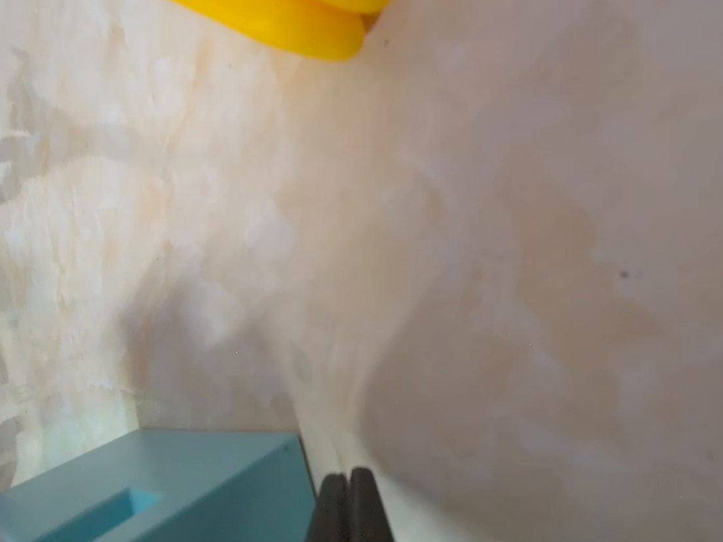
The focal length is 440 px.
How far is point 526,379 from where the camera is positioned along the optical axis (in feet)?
0.26

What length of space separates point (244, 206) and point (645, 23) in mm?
96

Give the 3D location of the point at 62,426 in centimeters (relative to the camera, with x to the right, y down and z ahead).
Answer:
(-19.0, 9.2, 27.8)

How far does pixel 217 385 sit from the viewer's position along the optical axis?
5.67 inches

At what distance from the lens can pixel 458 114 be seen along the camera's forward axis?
78mm

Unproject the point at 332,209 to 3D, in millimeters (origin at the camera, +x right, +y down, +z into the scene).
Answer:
(-7, -13, 101)

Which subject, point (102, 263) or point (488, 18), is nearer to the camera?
point (488, 18)

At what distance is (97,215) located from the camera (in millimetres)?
192

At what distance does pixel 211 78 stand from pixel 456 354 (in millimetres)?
97

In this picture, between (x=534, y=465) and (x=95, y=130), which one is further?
(x=95, y=130)

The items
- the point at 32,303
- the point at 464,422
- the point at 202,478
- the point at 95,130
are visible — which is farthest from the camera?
the point at 32,303

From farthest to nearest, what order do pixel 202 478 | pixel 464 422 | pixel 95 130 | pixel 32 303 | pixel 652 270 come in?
1. pixel 32 303
2. pixel 95 130
3. pixel 202 478
4. pixel 464 422
5. pixel 652 270

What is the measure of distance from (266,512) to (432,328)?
0.206 feet

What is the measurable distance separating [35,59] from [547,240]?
26.4 centimetres

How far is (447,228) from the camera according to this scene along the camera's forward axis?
0.271ft

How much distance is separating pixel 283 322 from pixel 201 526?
4.7cm

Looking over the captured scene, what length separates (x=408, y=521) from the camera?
3.96 inches

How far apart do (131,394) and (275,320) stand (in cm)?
11.6

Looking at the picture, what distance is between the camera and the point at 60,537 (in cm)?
10.7

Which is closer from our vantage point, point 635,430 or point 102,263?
point 635,430

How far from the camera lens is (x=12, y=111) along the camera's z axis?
0.26 metres

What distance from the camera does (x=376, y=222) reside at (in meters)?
0.09

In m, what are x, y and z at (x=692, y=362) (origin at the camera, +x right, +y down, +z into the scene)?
(0.046, 0.012, 0.062)
